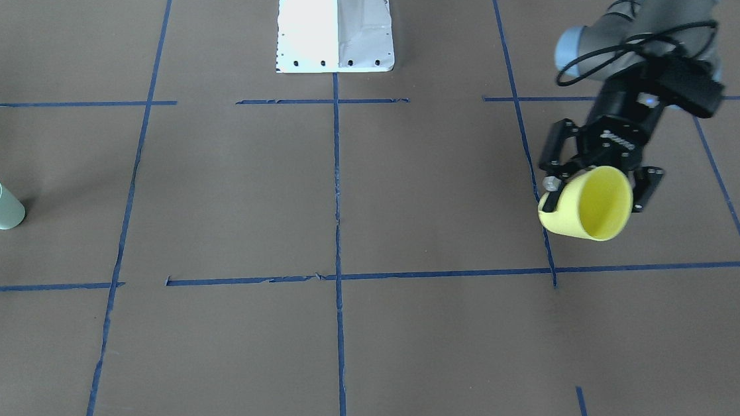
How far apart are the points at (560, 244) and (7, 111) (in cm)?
115.6
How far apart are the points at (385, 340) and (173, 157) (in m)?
0.55
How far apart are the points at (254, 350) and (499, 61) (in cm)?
82.5
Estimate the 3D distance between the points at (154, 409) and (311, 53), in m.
0.77
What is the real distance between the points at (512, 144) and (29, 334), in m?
0.97
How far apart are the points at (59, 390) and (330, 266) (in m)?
0.48
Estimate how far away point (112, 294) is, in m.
0.81
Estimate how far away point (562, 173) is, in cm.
52.5
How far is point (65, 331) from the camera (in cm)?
77.7
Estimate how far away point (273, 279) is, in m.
0.82
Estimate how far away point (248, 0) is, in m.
1.11
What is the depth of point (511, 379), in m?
0.78
